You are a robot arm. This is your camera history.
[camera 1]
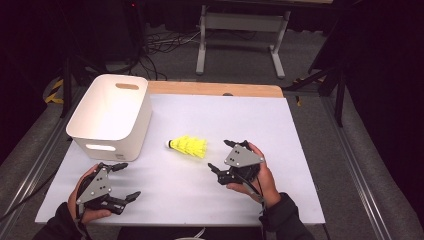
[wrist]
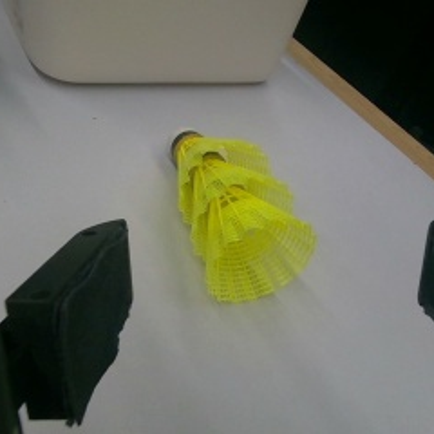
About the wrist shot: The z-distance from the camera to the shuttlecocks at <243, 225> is 20.3 centimeters.
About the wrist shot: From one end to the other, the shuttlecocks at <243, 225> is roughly 10.2 centimeters.
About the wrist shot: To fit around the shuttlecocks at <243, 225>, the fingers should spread 6.1 centimeters.
